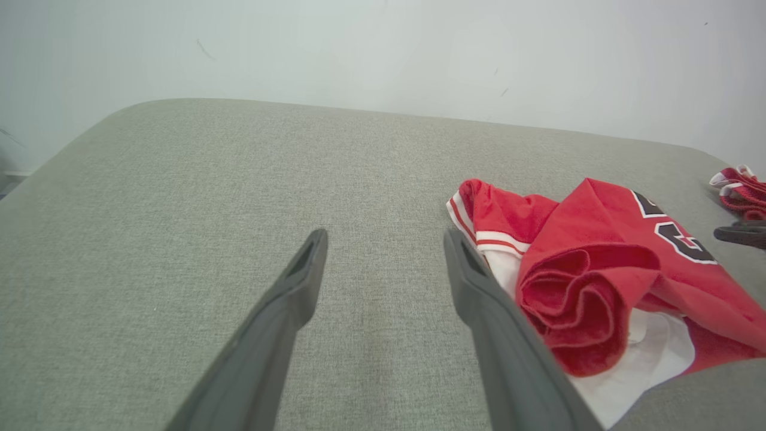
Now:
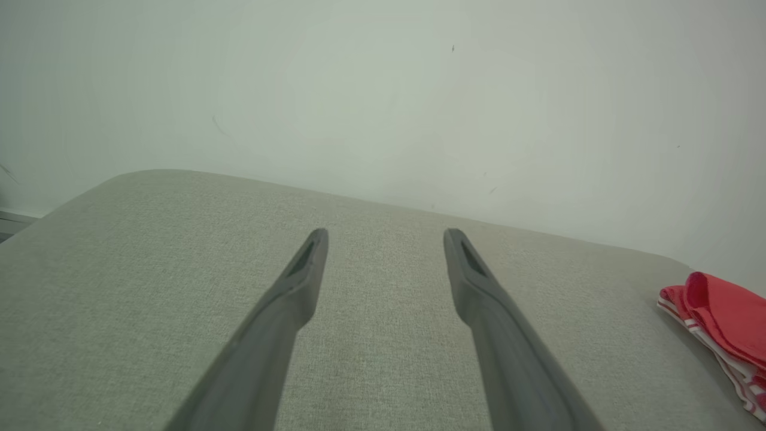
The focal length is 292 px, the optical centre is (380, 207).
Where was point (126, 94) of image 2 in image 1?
[103, 27]
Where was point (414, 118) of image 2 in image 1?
[416, 15]
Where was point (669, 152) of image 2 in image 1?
[695, 33]
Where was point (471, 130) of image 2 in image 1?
[479, 23]
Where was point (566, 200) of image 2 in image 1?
[582, 97]
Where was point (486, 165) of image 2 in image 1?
[497, 64]
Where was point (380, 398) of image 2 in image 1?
[415, 269]
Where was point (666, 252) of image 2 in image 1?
[684, 146]
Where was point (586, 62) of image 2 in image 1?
out of view
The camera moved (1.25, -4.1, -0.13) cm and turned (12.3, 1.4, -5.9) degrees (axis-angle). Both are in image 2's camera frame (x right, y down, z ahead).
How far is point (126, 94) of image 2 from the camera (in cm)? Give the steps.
In image 1: (103, 27)
Lens distortion: too large to triangulate
Estimated depth ≈ 50.9 cm
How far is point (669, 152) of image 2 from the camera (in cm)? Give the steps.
In image 1: (695, 33)
Lens distortion: too large to triangulate
Estimated depth ≈ 60.7 cm
